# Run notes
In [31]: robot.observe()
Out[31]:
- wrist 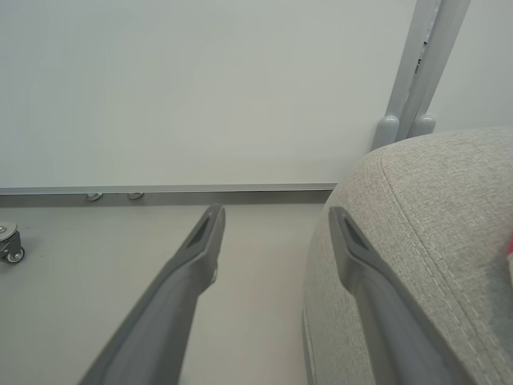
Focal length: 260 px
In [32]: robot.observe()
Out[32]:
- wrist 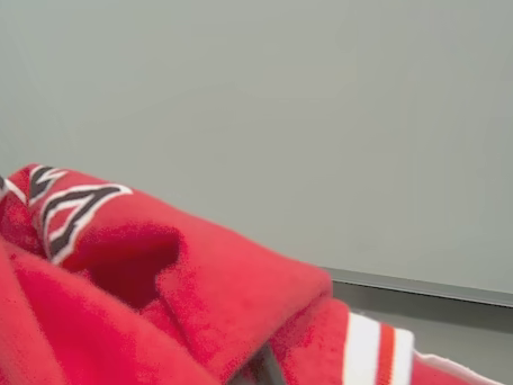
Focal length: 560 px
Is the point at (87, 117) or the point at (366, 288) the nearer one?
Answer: The point at (87, 117), by the look of it.
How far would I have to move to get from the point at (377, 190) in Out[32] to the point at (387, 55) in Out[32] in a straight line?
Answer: Close to 5.9 inches.
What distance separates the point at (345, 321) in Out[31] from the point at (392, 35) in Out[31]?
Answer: roughly 16.2 inches
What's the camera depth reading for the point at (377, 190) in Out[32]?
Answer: Roughly 25.7 inches from the viewpoint.
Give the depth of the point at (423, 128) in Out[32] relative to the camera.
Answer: 23.9 inches.
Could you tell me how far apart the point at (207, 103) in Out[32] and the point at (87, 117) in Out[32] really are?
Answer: Straight line: 6.5 inches.
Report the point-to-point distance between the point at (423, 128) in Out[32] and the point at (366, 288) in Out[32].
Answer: ~11.3 inches
